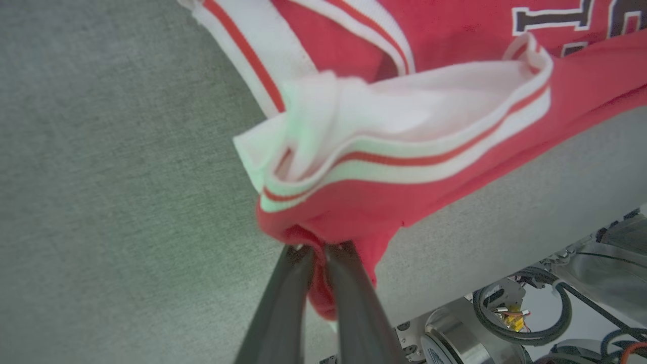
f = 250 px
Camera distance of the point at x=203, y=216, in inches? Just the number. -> 5.0
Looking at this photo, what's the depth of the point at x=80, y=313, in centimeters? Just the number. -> 12.8
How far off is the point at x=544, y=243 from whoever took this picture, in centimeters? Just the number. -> 20.0
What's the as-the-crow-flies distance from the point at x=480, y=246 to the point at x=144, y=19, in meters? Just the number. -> 0.239
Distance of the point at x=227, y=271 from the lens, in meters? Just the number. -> 0.141
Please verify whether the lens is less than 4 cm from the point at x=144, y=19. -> no
